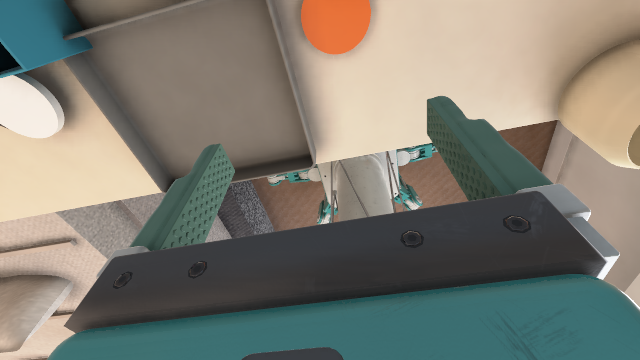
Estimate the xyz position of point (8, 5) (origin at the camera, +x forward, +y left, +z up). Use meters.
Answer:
(0.244, 0.276, 0.155)

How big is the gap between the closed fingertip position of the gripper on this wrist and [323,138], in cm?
25.3

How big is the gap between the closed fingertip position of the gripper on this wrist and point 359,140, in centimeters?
26.1

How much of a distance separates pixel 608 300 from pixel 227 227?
126.9 cm

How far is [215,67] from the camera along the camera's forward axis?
33.4 centimetres

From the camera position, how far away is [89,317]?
6.3 cm

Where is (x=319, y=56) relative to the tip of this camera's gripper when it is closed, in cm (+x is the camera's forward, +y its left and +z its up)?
(18.2, 0.2, 12.7)

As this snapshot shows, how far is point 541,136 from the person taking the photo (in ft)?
4.129

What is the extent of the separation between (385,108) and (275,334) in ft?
1.181

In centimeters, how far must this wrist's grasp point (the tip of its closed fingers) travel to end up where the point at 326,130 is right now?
24.8

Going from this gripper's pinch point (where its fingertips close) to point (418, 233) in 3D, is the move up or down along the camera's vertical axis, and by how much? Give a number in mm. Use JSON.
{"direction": "down", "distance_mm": 35}

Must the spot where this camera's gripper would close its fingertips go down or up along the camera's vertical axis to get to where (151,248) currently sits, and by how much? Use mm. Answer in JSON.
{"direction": "down", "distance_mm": 47}

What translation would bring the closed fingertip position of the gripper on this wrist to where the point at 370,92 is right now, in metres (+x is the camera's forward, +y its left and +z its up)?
(0.209, -0.065, 0.091)

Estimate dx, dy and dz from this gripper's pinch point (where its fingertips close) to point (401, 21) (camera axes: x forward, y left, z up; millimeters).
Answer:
(159, -91, 155)

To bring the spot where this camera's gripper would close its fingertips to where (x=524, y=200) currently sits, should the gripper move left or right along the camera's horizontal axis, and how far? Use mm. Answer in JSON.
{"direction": "right", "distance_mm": 43}

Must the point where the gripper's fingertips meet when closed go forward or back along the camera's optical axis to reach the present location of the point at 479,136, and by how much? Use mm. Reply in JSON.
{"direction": "back", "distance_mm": 50}

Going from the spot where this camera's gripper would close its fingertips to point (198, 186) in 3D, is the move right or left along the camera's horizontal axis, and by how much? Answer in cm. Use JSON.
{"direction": "left", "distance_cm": 5.6}

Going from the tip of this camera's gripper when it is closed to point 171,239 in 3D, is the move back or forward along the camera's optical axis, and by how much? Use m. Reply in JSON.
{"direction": "back", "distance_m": 0.049}

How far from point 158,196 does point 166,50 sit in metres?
0.647

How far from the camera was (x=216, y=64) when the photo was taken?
0.332 m
